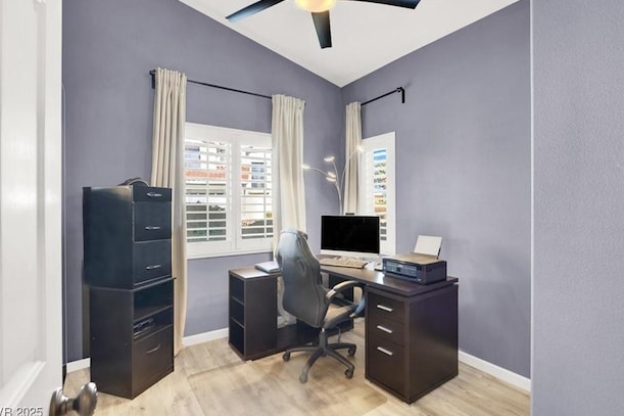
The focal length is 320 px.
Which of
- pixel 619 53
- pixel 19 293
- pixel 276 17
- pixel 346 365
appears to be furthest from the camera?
pixel 276 17

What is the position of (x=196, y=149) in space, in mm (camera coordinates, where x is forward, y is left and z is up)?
(3107, 1126, 569)

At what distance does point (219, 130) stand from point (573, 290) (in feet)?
10.1

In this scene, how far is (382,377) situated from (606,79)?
2.20 meters

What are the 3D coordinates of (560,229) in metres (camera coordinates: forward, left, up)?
(0.85, -0.66, -0.06)

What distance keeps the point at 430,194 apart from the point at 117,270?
2700 mm

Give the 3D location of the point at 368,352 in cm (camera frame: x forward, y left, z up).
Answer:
(244, -43, -110)

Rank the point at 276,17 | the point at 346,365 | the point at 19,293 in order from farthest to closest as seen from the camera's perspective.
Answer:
the point at 276,17 > the point at 346,365 > the point at 19,293

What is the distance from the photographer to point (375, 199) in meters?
3.68

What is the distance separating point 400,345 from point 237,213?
2025mm

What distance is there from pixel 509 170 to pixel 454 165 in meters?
0.47

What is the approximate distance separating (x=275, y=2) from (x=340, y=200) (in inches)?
88.7

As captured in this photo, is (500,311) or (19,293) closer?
(19,293)

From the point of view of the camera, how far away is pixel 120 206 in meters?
2.24

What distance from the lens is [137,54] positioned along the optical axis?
282cm

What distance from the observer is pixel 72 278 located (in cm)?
253

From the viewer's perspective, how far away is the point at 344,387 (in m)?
2.39

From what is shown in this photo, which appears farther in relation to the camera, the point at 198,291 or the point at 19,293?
the point at 198,291

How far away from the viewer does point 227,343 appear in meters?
3.14

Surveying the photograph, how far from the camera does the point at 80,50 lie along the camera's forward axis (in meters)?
2.56

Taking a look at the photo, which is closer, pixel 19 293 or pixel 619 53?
pixel 19 293

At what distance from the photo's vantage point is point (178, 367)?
8.77 ft

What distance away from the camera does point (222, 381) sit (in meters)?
2.47
